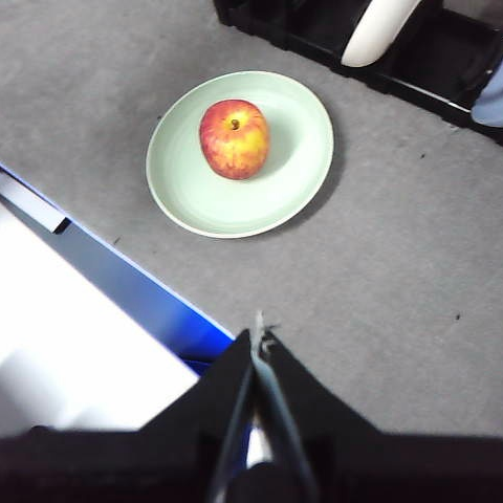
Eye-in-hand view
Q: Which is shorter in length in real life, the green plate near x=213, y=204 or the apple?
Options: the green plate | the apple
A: the apple
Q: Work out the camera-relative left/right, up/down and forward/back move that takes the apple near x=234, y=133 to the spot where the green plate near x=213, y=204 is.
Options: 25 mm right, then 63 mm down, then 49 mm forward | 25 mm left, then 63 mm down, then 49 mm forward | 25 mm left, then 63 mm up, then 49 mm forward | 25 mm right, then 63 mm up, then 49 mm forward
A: 25 mm left, then 63 mm down, then 49 mm forward
